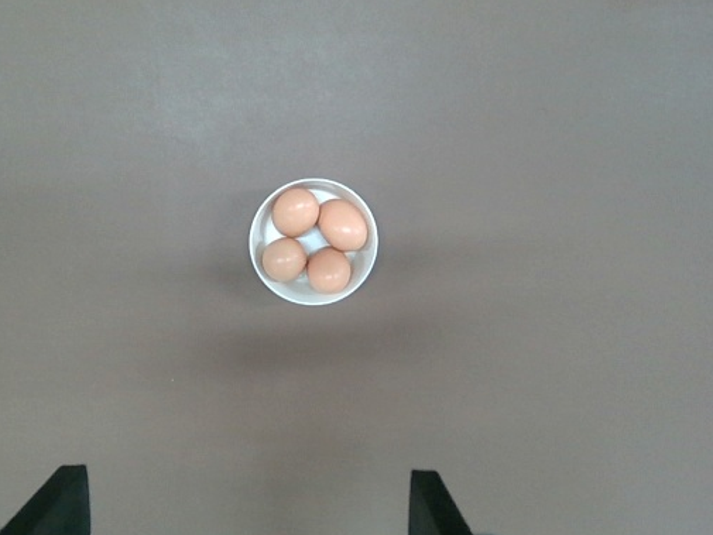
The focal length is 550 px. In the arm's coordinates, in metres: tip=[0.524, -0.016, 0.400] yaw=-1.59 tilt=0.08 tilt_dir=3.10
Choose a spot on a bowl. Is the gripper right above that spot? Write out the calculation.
Bowl: pixel (297, 292)
Where the gripper would land: (275, 271)
Error right in the picture ≈ 0.020 m
Error up in the picture ≈ -0.023 m
Picture right, in the arm's axes = (cos(yaw), sin(yaw)) = (cos(-1.59), sin(-1.59)) = (-0.019, -1.000)
Picture up, in the arm's axes = (-sin(yaw), cos(yaw)) = (1.000, -0.019)
Move = error right × picture right + error up × picture up = 0.020 × (-0.019, -1.000) + (-0.023) × (1.000, -0.019) = (-0.023, -0.020) m
New position = tip + move = (0.524, -0.016) + (-0.023, -0.020) = (0.501, -0.036) m
Length of the move = √((-0.023)² + (-0.020)²) = 0.030 m
Lined up (within 0.02 m)? 0.030 ≥ 0.02, so no
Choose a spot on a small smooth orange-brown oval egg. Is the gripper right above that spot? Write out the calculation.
Small smooth orange-brown oval egg: pixel (294, 215)
Where the gripper would land: (275, 271)
Error right in the picture ≈ 0.018 m
Error up in the picture ≈ 0.051 m
Picture right, in the arm's axes = (cos(yaw), sin(yaw)) = (cos(-1.59), sin(-1.59)) = (-0.019, -1.000)
Picture up, in the arm's axes = (-sin(yaw), cos(yaw)) = (1.000, -0.019)
Move = error right × picture right + error up × picture up = 0.018 × (-0.019, -1.000) + 0.051 × (1.000, -0.019) = (0.051, -0.019) m
New position = tip + move = (0.524, -0.016) + (0.051, -0.019) = (0.575, -0.035) m
Length of the move = √(0.051² + (-0.019)²) = 0.054 m
Lined up (within 0.02 m)? 0.054 ≥ 0.02, so no
